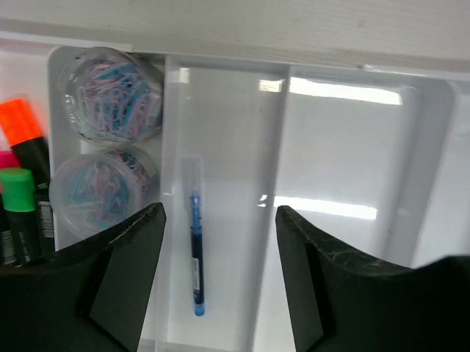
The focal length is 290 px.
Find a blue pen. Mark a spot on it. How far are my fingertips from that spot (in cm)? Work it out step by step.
Where the fingertips would meet: pixel (219, 211), depth ≈ 14.9 cm
Blue pen: pixel (192, 164), depth ≈ 23.5 cm
Ahead = object depth - fingertip depth = 23.5 - 14.9 = 8.6 cm
Right of the fingertips ≈ -2.5 cm
Down from the fingertips ≈ -2.8 cm
Total distance = √(ahead² + right² + down²) = √(8.6² + (-2.5)² + (-2.8)²) = 9.4 cm
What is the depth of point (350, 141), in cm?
22.4
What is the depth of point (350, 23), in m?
0.209
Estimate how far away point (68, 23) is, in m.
0.223
